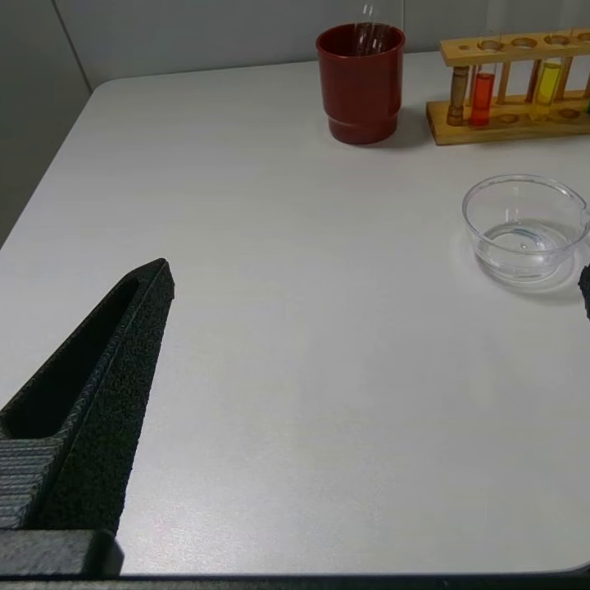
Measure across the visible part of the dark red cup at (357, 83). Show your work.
True span ≈ 7.2 cm
Opposite edges: (321, 83), (400, 83)
Span in pixels = 400 - 321 = 79 px
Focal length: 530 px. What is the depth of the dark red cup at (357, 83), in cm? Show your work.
Depth = focal length × true span / span in pixels = 530 × 7.2 / 79 = 48.3 cm
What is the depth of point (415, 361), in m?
0.338
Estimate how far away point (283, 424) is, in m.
0.314
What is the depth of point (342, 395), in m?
0.324
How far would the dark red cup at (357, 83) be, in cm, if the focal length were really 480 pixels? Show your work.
Depth = focal length × true span / span in pixels = 480 × 7.2 / 79 = 43.7 cm
